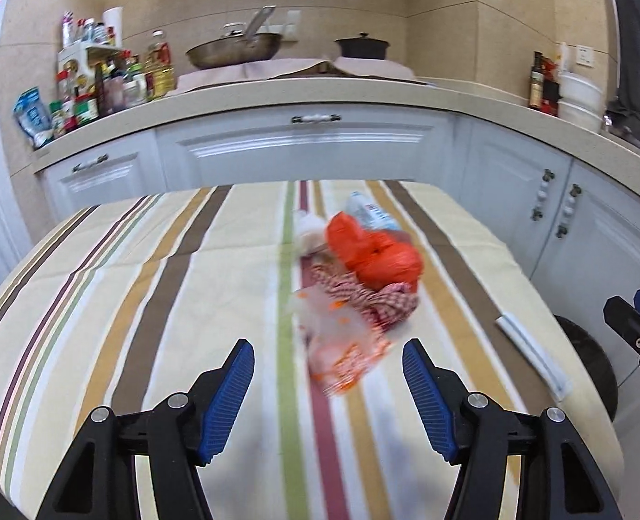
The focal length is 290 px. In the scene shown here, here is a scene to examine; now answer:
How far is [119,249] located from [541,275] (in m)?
0.79

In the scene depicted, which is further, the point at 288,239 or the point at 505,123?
the point at 505,123

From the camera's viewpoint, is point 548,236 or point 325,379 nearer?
point 325,379

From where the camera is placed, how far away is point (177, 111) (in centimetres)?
53.1

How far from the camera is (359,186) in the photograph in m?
0.45

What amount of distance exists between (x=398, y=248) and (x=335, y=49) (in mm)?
1164

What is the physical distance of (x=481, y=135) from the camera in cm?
61.9

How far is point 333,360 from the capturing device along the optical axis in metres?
0.16

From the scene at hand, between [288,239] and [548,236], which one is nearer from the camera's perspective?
[288,239]

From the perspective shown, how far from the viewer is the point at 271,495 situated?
109 millimetres

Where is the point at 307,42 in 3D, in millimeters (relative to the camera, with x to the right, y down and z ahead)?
(-59, -904, 933)

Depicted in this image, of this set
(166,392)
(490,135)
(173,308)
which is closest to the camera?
(166,392)

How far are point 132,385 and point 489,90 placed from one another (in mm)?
1082

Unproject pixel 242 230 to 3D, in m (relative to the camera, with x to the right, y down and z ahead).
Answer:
(-0.092, -0.036, 0.332)

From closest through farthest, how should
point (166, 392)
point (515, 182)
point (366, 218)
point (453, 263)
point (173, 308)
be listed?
point (166, 392)
point (173, 308)
point (453, 263)
point (366, 218)
point (515, 182)

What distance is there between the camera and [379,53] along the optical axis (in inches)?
30.12

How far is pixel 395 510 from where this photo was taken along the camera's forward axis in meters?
0.10

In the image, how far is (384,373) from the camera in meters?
0.17

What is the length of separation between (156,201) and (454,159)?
0.78 meters

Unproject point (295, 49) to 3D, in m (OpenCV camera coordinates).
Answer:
(-0.109, -0.867, 0.943)

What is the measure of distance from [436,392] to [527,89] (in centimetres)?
117.7

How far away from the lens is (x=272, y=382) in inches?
6.71

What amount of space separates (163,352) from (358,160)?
0.66m
